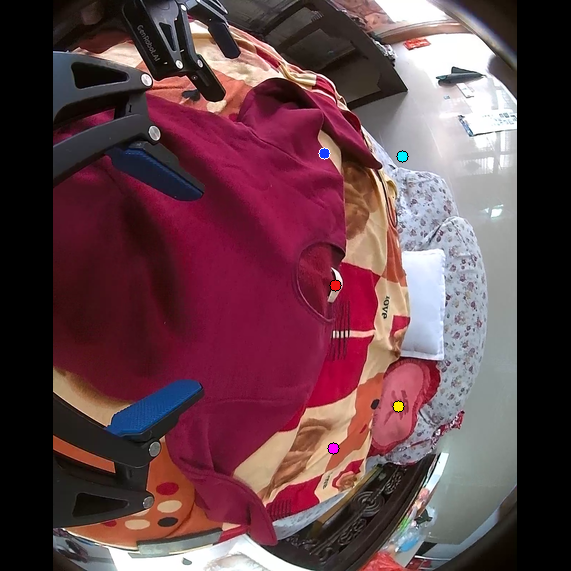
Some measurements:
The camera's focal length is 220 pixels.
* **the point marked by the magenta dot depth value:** 36 cm.
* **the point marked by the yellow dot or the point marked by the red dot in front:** The point marked by the red dot.
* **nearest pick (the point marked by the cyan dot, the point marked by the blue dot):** The point marked by the blue dot.
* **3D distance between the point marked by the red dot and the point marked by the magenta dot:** 36 cm.
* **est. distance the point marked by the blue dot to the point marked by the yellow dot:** 79 cm.
